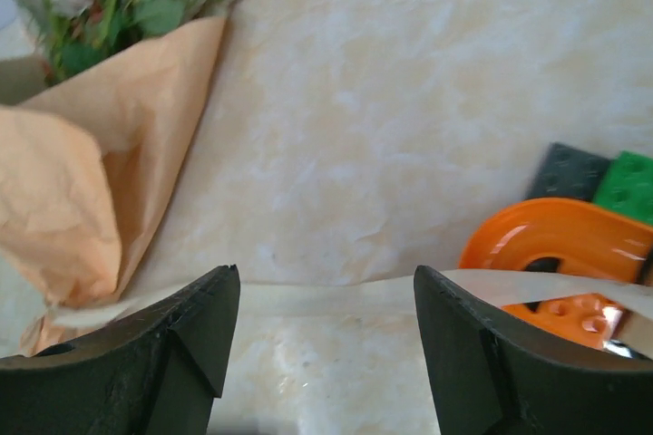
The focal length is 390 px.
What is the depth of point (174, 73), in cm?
32.0
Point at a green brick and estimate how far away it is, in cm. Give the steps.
Pixel: (642, 186)
Edges: (631, 217), (652, 158)
Size in pixels = √((652 - 631)² + (217 - 158)²) = 63 px
Physical size ≈ 3.1 cm
Depth = focal length · physical size / size in pixels = 390 · 3.1 / 63 = 19.2 cm
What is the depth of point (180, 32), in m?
0.318
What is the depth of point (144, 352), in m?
0.076
